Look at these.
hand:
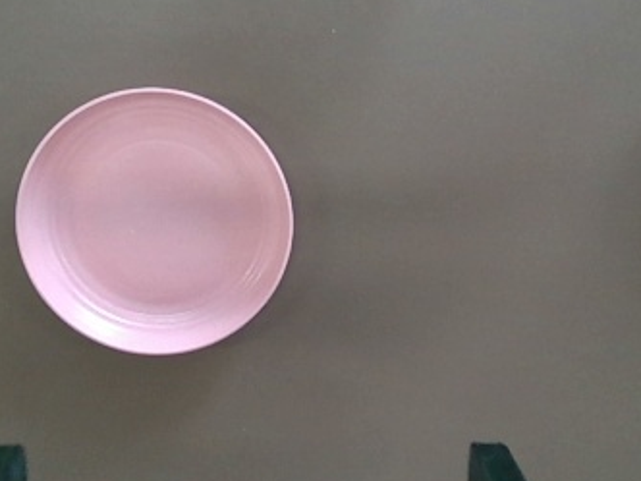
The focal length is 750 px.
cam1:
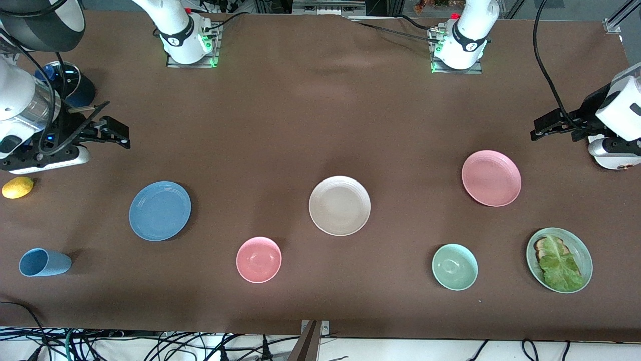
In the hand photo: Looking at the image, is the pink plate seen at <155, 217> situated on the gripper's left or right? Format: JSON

{"result": "left"}

